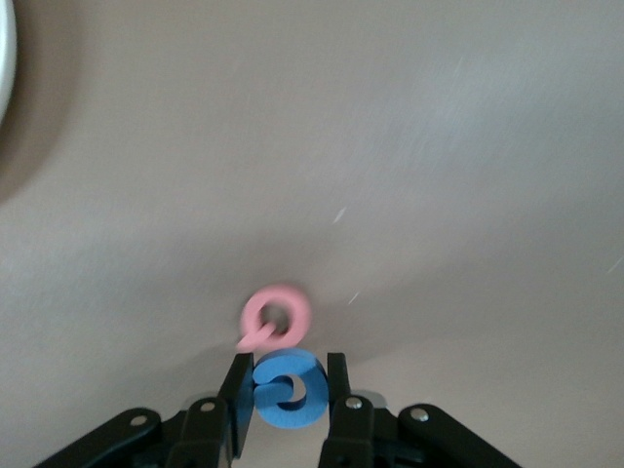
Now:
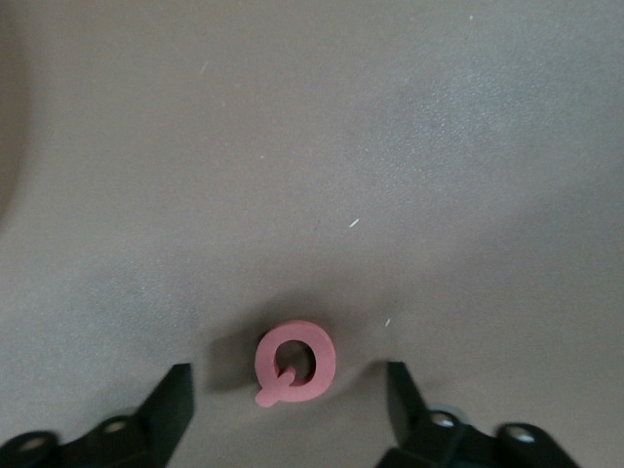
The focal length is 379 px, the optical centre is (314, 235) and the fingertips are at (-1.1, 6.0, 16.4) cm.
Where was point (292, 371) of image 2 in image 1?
[272, 325]
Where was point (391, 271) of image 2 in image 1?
[365, 256]
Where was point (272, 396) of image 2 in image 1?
[253, 343]
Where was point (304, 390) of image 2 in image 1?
[281, 340]
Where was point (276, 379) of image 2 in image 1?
[258, 331]
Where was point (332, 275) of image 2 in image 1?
[315, 254]
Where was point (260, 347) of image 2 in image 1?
[247, 306]
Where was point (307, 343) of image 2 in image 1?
[287, 306]
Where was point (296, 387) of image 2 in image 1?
[275, 338]
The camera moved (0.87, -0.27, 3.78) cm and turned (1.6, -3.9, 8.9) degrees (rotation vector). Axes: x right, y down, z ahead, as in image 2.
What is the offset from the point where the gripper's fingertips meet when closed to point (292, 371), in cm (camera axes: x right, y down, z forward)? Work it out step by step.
Match in image 1: (272, 325)
Lens distortion: small
With the camera's turn undone = (272, 325) rotated by (-1.6, 3.9, -8.9) degrees = (313, 339)
Parallax in y = 339 - 371 = -32 px
Pixels from centre = 339 - 235 = 104 px
Depth = (focal length · move down - pixels from centre · move ahead) / parallax = (379 · (-0.27) - 104 · 3.78) / (-32) = (-102.33 - 393.12) / (-32) = -495.45 / (-32) = 15.5 cm
Right of the camera = (x - centre x) · depth / focal length = (292 - 314) · 15.5 / 379 = -0.9 cm
Down from the camera = (y - centre y) · depth / focal length = (371 - 235) · 15.5 / 379 = 5.6 cm
Offset = (right, down, depth) - fingertips = (-0.9, 5.6, 15.5) - (-1.1, 6.0, 16.4) = (0.2, -0.4, -0.9) cm
Between the fingers? yes
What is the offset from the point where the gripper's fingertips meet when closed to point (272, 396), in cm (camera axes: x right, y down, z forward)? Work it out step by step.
Match in image 1: (253, 343)
Lens distortion: small
With the camera's turn undone = (253, 343) rotated by (-1.6, 3.9, -8.9) degrees = (297, 360)
Parallax in y = 360 - 396 = -36 px
Pixels from centre = 360 - 235 = 125 px
Depth = (focal length · move down - pixels from centre · move ahead) / parallax = (379 · (-0.27) - 125 · 3.78) / (-36) = (-102.33 - 472.5) / (-36) = -574.83 / (-36) = 16.0 cm
Right of the camera = (x - centre x) · depth / focal length = (272 - 314) · 16.0 / 379 = -1.8 cm
Down from the camera = (y - centre y) · depth / focal length = (396 - 235) · 16.0 / 379 = 6.8 cm
Offset = (right, down, depth) - fingertips = (-1.8, 6.8, 16.0) - (-1.1, 6.0, 16.4) = (-0.7, 0.8, -0.4) cm
Between the fingers? yes
